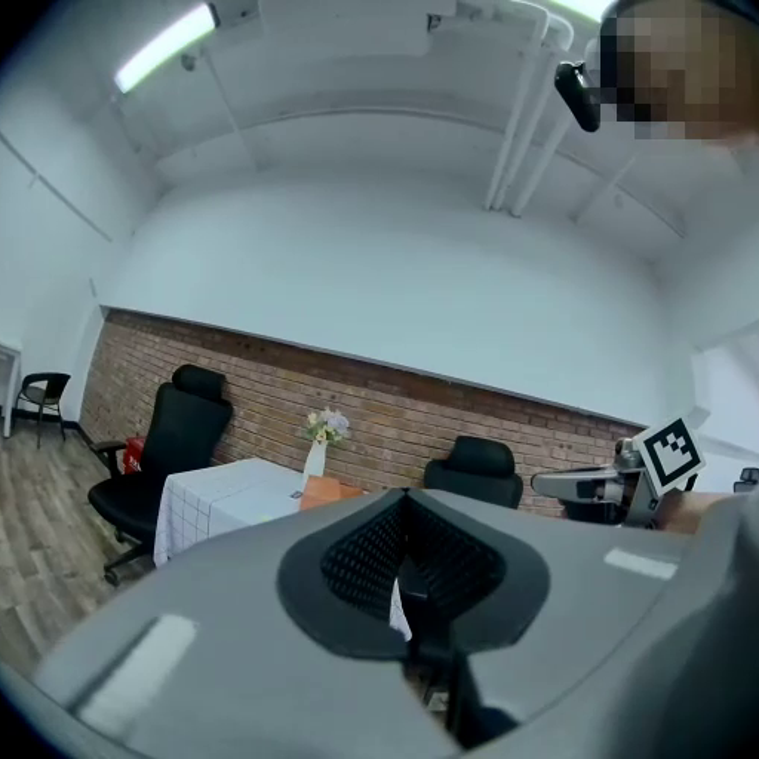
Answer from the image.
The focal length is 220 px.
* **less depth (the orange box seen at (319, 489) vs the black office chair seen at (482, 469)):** The orange box.
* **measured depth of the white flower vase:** 97.6 cm.
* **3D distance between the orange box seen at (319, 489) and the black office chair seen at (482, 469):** 74.2 cm.
